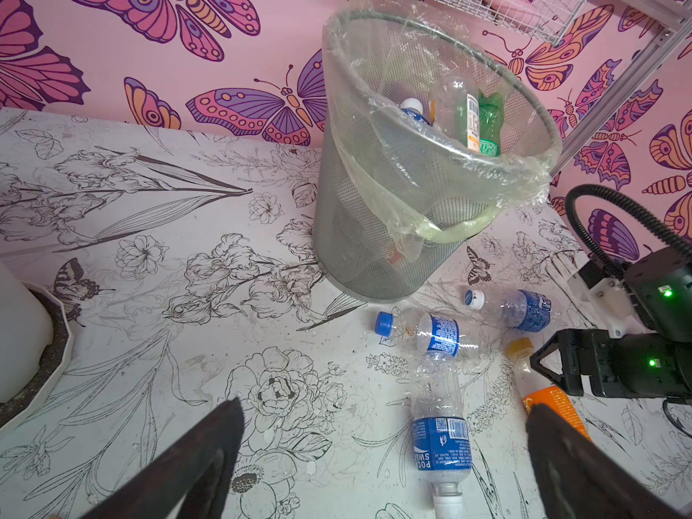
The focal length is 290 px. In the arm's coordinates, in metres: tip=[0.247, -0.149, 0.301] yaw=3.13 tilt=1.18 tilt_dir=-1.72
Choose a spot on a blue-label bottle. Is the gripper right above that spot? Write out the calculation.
Blue-label bottle: at (440, 431)
Spot straight below the gripper: (294, 482)
Gap right in the picture ≈ 0.148 m
Gap up in the picture ≈ 0.044 m
Picture right, in the arm's axes = (cos(yaw), sin(yaw)) = (cos(3.13), sin(3.13)) = (-1.000, 0.012)
Picture up, in the arm's axes = (-sin(yaw), cos(yaw)) = (-0.012, -1.000)
Move = gap right × picture right + gap up × picture up = 0.148 × (-1.000, 0.012) + 0.044 × (-0.012, -1.000) = (-0.149, -0.042) m
Target = tip + move = (0.247, -0.149) + (-0.149, -0.042) = (0.098, -0.191) m
Distance to move = √((-0.149)² + (-0.042)²) = 0.155 m
Lined up (within 0.02 m)? 0.155 ≥ 0.02, so no
